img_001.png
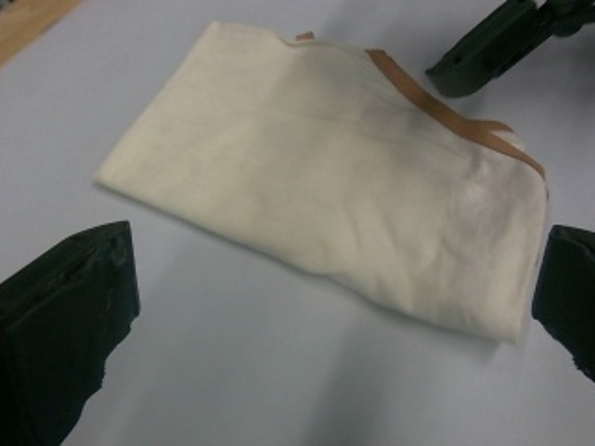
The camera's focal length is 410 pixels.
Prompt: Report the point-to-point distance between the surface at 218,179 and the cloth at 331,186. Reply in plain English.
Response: 61 millimetres or so.

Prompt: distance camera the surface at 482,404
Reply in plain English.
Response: It's 163 millimetres away.

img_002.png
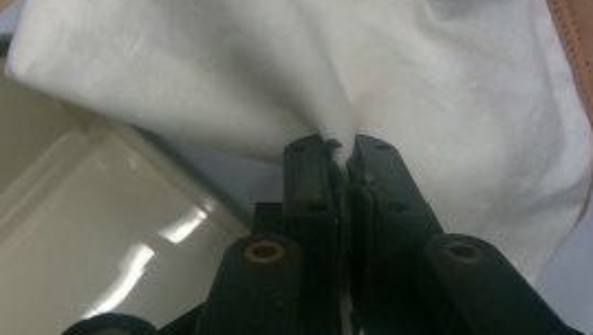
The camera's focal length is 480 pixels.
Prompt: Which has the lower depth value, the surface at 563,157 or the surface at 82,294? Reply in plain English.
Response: That's the surface at 563,157.

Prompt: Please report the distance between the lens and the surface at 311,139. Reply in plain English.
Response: 102 millimetres or so.

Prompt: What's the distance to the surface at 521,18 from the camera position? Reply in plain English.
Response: It's about 118 millimetres away.

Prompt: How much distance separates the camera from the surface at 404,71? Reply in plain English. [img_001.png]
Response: It's 242 millimetres away.

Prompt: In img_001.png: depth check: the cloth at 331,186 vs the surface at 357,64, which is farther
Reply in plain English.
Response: The surface at 357,64.

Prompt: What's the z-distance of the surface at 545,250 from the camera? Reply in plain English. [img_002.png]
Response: Depth: 150 millimetres.

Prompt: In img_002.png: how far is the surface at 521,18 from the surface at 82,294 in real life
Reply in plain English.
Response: Just about 249 millimetres.

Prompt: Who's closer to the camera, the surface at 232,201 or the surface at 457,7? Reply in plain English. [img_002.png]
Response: The surface at 457,7.

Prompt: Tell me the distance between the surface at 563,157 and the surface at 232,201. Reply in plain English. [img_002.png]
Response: I'd say 194 millimetres.

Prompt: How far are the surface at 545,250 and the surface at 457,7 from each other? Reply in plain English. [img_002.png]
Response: About 81 millimetres.

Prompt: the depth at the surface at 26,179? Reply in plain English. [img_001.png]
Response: Roughly 238 millimetres.

